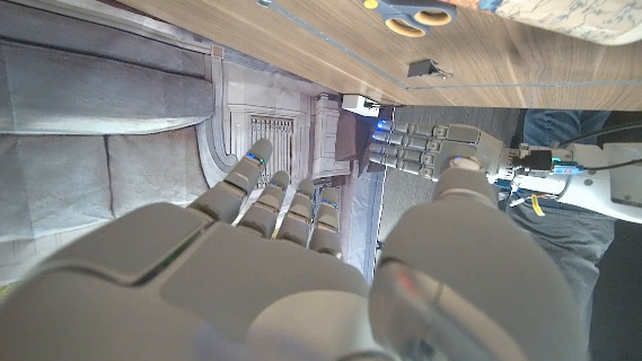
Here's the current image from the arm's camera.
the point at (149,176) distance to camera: 55.2 centimetres
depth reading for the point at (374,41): 43.4 centimetres
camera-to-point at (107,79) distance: 47.7 centimetres
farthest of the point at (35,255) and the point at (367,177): The point at (367,177)
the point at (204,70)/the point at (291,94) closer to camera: The point at (204,70)
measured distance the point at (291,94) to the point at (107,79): 42.5 centimetres
